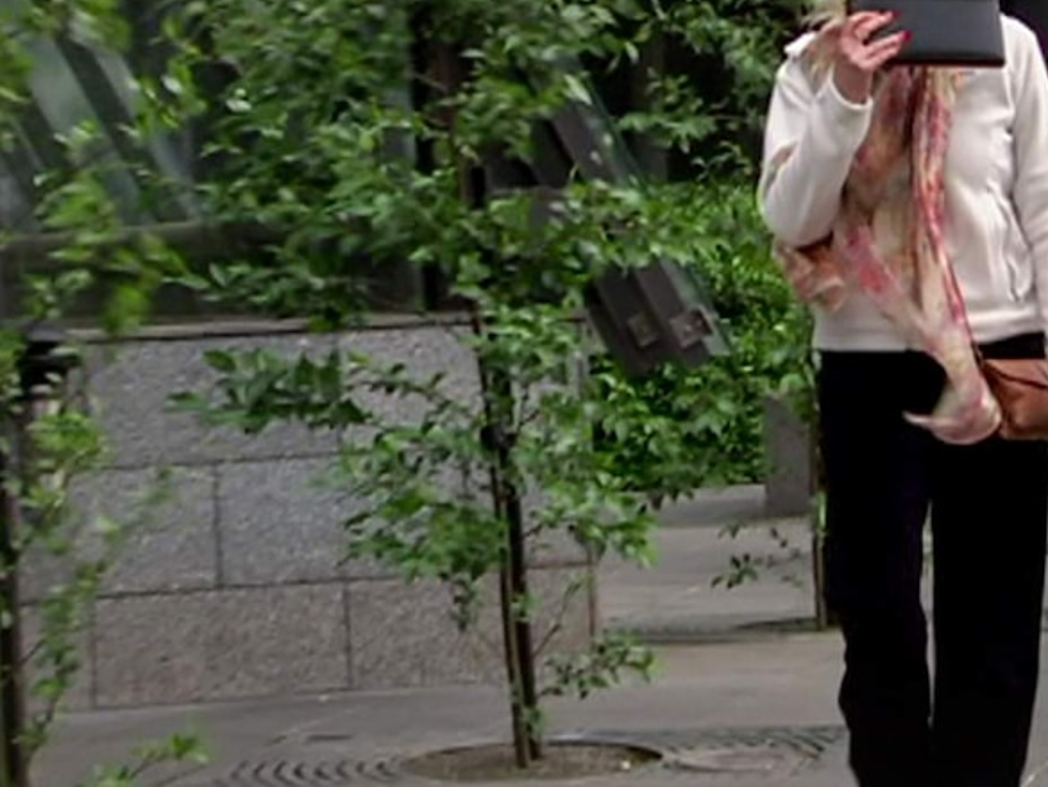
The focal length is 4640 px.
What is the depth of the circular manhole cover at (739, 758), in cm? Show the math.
Edge pixels: (667, 759), (812, 759)
Physical size ≈ 36.5 cm
Size in pixels = 812 - 667 = 145 px
Depth = focal length · physical size / size in pixels = 4640 · 36.5 / 145 = 1168.0 cm
